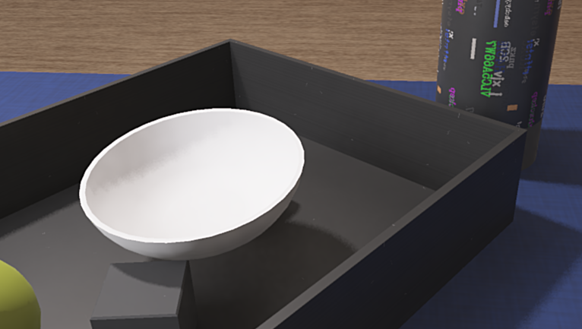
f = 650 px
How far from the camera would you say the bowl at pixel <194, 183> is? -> 46 centimeters
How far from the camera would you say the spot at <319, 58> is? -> 245 centimeters
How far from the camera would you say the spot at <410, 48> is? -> 251 centimeters
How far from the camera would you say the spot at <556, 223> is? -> 47 centimeters
